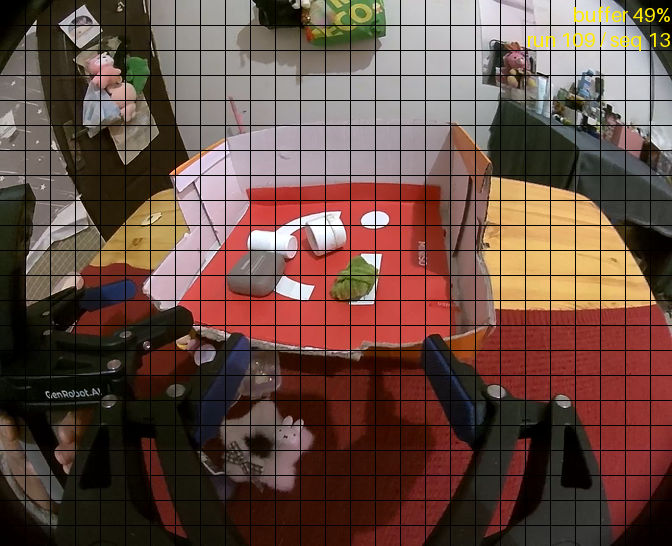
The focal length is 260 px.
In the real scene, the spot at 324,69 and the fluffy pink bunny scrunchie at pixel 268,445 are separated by 133.8 cm, point to point.
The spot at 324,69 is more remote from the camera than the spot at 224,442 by 82.3 cm.
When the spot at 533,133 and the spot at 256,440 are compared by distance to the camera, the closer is the spot at 256,440.
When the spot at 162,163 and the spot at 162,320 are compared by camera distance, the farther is the spot at 162,163.
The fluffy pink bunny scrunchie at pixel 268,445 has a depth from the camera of 13.2 cm.
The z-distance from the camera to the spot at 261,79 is 103.2 cm.
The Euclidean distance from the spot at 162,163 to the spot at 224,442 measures 165.9 cm.
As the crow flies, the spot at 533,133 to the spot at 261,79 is 125.6 cm.
